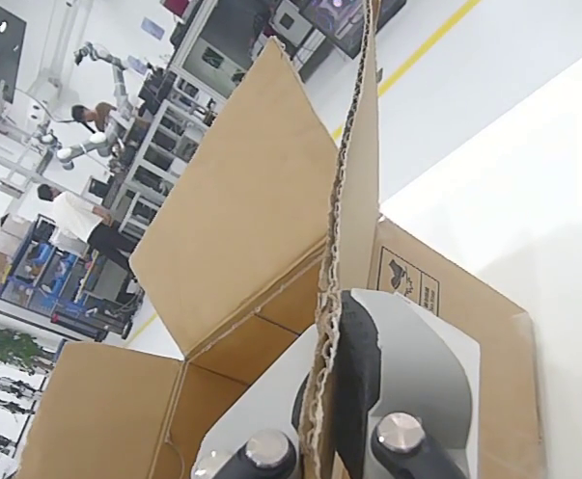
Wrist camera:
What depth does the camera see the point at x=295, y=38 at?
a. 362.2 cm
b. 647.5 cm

a. 362.2 cm

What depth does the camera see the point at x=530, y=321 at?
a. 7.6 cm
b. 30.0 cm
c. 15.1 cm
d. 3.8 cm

b. 30.0 cm

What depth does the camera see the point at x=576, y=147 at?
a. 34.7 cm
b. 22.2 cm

a. 34.7 cm

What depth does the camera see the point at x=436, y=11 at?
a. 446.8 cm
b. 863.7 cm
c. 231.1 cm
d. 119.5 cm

c. 231.1 cm

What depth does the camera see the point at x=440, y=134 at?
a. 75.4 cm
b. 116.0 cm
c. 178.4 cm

c. 178.4 cm

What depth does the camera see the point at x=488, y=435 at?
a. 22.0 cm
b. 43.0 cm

a. 22.0 cm

